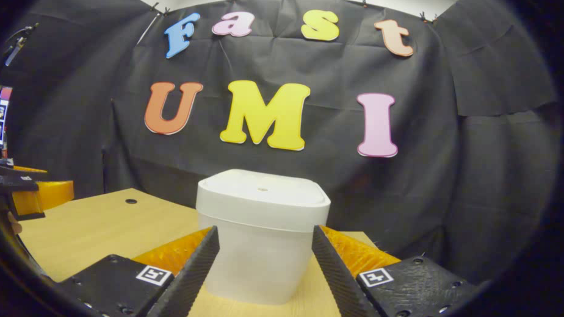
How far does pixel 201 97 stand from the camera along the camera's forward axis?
0.792 meters

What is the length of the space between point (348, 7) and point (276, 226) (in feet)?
3.991

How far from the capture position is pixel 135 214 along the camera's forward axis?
55.7 cm

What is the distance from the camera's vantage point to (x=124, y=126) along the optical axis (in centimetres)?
76.7

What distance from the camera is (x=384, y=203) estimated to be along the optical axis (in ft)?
2.336

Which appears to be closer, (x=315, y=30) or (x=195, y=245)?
(x=195, y=245)

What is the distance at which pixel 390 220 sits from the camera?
0.708m

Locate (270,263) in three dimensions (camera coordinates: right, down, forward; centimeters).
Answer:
(-1.5, 18.9, 26.5)

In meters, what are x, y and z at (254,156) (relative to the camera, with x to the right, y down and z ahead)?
(-0.109, -0.009, 0.774)

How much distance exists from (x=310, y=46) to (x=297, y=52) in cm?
7.1

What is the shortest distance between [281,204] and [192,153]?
0.665 metres

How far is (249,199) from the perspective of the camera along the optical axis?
0.815ft

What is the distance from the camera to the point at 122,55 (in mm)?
676

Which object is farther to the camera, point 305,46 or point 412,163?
point 305,46

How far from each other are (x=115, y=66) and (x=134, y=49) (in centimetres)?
20.0

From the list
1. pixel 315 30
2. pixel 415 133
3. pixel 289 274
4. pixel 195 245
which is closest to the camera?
pixel 195 245

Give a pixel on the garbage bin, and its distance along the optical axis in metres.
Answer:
(260, 237), 0.255 metres

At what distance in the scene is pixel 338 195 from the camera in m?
0.734
